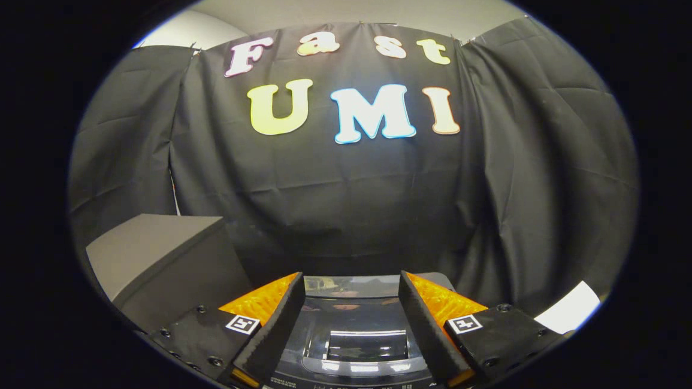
<question>Need depth of the spot at column 239, row 155 from the camera. [mm] Just the number.</question>
<answer>827</answer>
<question>Please tell me the depth of the spot at column 211, row 90 as seen from the camera. [mm] Just the number.</question>
<answer>723</answer>
<question>Could you estimate how far the spot at column 294, row 165 is from the camera in mm? Just the number.</question>
<answer>861</answer>
